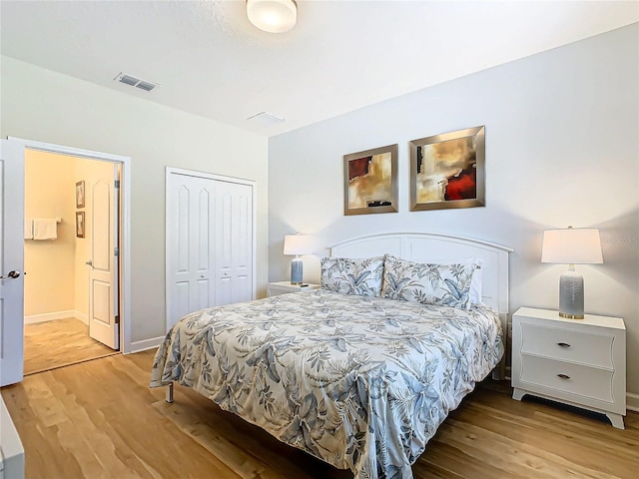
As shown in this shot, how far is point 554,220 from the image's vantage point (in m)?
2.68

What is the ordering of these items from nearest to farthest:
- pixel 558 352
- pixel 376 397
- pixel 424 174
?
pixel 376 397 → pixel 558 352 → pixel 424 174

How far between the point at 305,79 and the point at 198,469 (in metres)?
3.07

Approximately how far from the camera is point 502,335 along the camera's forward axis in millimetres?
2738

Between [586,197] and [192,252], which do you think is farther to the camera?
[192,252]

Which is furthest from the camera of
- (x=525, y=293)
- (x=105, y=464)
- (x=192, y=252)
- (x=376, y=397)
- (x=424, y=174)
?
(x=192, y=252)

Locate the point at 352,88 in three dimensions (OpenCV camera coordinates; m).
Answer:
(0.33, -1.51, 3.33)

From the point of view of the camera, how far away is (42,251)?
4969 millimetres

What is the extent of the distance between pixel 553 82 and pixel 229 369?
323cm

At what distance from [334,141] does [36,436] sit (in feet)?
12.3

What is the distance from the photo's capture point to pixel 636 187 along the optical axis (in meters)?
2.38

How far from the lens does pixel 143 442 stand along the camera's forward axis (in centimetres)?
196

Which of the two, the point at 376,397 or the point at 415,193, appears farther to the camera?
the point at 415,193

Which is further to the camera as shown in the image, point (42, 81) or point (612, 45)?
point (42, 81)

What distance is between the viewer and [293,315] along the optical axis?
2.34 m

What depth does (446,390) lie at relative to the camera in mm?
1744

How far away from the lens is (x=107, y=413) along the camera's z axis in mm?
2289

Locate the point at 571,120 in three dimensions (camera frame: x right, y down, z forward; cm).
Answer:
(198, -94, 261)

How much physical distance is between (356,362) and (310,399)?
27 centimetres

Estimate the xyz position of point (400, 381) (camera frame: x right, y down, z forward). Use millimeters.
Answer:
(351, 614, 1437)

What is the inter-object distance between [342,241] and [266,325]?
209 cm

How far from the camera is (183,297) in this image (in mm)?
3996

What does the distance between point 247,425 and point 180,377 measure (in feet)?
1.82
